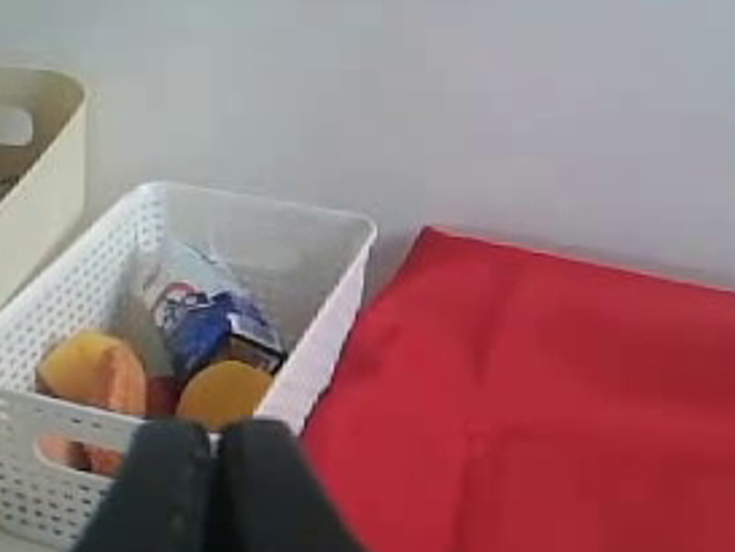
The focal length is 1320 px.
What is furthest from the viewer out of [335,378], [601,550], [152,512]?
[335,378]

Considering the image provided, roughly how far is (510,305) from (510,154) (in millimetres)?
82

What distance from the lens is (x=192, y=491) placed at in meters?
0.101

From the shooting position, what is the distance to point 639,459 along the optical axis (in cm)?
68.6

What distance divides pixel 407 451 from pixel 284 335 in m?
0.130

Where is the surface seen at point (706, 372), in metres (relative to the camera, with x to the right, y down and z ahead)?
(0.172, 0.048, 0.721)

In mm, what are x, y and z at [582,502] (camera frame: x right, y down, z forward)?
(99, 105, 655)

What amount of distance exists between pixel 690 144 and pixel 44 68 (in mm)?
365

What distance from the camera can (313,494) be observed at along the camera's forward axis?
0.338 feet

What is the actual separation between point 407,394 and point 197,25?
0.774 ft

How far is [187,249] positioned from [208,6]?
0.141 metres

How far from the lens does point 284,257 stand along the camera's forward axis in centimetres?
75.8

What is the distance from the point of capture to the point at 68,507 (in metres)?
0.607

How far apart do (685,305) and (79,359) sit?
12.61 inches

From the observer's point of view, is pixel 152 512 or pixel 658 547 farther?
pixel 658 547

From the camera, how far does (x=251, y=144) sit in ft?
2.525

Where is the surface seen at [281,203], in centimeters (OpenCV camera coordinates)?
(-4.8, -4.1, 74.8)

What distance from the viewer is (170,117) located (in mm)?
772

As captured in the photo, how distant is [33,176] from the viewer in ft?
2.129

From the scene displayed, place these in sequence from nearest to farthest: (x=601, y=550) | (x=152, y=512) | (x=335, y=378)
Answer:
(x=152, y=512)
(x=601, y=550)
(x=335, y=378)

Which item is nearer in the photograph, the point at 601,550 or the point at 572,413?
the point at 601,550

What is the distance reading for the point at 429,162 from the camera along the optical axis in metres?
0.751

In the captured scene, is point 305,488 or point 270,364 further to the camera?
point 270,364
